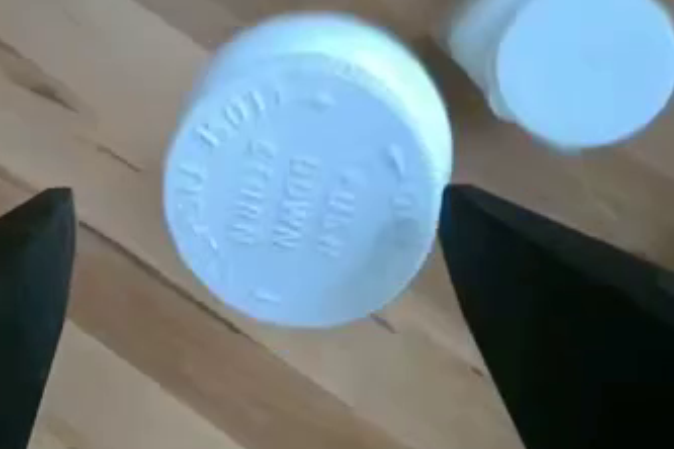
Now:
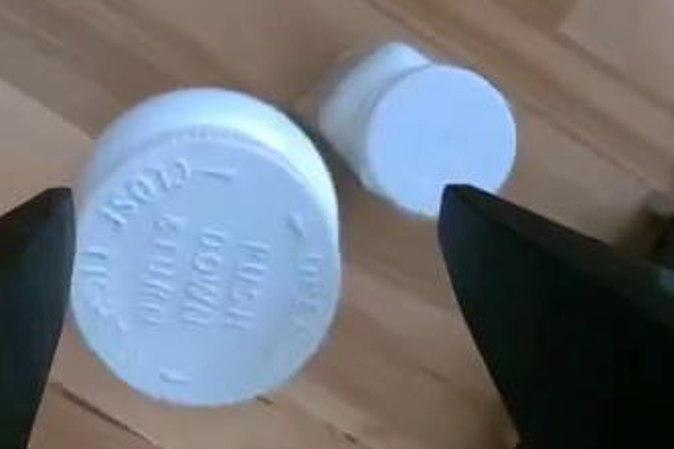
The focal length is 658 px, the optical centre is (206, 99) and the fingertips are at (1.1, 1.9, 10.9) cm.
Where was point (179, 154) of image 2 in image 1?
[274, 81]
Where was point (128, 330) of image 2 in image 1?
[220, 249]
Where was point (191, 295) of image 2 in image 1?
[281, 220]
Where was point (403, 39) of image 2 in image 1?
out of view
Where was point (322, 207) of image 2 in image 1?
[422, 141]
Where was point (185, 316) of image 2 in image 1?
[275, 239]
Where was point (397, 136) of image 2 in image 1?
[530, 58]
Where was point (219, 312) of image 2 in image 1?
[309, 238]
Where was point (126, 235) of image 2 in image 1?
[220, 157]
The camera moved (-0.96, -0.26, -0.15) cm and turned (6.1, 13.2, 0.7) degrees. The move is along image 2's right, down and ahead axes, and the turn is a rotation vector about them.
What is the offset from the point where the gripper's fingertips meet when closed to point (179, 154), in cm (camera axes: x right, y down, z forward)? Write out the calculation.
Match in image 1: (274, 81)
Lens distortion: small
Corrected for the turn = (274, 81) rotated by (-6.1, -13.2, -0.7) degrees = (122, 152)
Shift in x = 122 − 179 = -57 px
Pixels from centre = 122 − 206 = -84 px
Depth = (focal length × move right − pixels from centre × move ahead) / shift = (658 × (-0.96) − (-84) × (-0.15)) / (-57) = (-631.68 − 12.6) / (-57) = -644.28 / (-57) = 11.3 cm
Right of the camera = (x − centre x) × depth / focal length = (179 − 206) × 11.3 / 658 = -0.5 cm
Down from the camera = (y − centre y) × depth / focal length = (154 − 99) × 11.3 / 658 = 0.9 cm
Offset = (right, down, depth) − fingertips = (-0.5, 0.9, 11.3) − (1.1, 1.9, 10.9) = (-1.6, -1.0, 0.4) cm
Between the fingers? maybe
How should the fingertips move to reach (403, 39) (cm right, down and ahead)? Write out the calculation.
Match in image 1: out of view, so can't triangulate
Estimated depth ≈ 24.3 cm
Right of the camera = (x − centre x) × depth / focal length = (403 − 206) × 24.3 / 658 = 7.3 cm
Down from the camera = (y − centre y) × depth / focal length = (39 − 99) × 24.3 / 658 = -2.2 cm
Offset = (right, down, depth) − fingertips = (7.3, -2.2, 24.3) − (1.1, 1.9, 10.9) = (6.2, -4.1, 13.4) cm
Between the fingers? no
